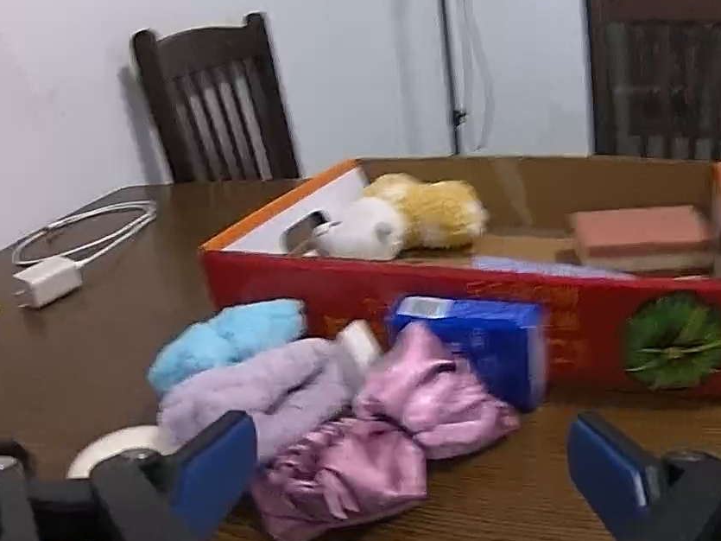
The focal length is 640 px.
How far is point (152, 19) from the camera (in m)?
0.966
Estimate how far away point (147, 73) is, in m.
0.895
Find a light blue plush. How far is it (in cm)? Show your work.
Location: (241, 332)
Edge pixels: (148, 370), (302, 307)
Size in pixels = √((302 − 148)² + (370 − 307)²) = 166 px
Real size ≈ 9.6 cm
Distance = focal length × real size ÷ size in pixels = 640 × 9.6 ÷ 166 = 37.0 cm
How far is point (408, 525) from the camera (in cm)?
26.2
